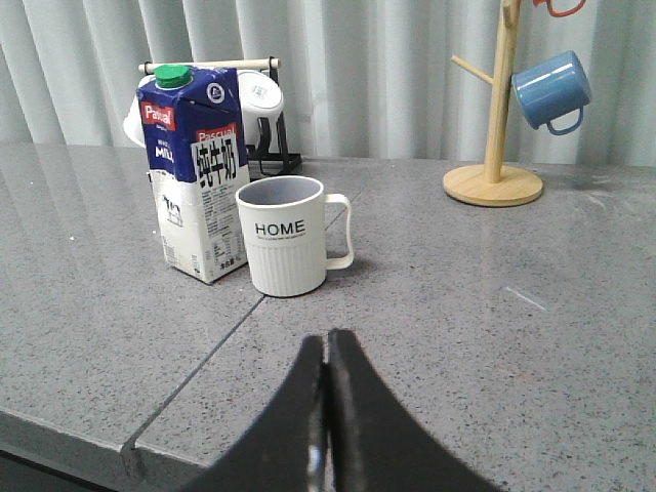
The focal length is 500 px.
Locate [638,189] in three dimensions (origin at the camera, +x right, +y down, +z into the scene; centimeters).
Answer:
(40.0, -5.8, 65.1)

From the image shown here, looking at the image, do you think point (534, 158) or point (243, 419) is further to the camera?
point (534, 158)

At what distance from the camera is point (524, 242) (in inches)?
21.40

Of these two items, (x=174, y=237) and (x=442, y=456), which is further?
(x=174, y=237)

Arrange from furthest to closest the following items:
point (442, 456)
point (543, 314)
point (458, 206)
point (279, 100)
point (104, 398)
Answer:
1. point (279, 100)
2. point (458, 206)
3. point (543, 314)
4. point (104, 398)
5. point (442, 456)

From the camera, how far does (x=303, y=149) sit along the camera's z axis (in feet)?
3.030

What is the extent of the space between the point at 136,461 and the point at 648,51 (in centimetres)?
77.7

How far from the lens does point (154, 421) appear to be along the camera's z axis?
353 millimetres

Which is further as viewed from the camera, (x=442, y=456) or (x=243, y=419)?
(x=243, y=419)

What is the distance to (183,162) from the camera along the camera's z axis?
45.7 centimetres

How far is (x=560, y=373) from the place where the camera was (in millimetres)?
363

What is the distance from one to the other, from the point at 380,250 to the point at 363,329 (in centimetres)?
14.3

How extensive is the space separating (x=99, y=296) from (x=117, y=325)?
0.064 meters

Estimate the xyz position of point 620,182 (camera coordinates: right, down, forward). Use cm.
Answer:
(39.1, -6.8, 67.3)

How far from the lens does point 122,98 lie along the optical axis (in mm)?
1016

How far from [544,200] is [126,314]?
1.658 ft

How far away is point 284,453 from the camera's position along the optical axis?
6.8cm

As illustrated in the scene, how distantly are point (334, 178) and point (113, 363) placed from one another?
1.483ft

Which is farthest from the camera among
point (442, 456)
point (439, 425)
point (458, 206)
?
point (458, 206)

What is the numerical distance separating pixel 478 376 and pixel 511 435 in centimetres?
5.4

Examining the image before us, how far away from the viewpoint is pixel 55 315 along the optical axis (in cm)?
48.7

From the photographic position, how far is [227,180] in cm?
49.2

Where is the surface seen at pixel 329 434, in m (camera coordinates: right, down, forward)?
(0.001, 0.038, 0.095)
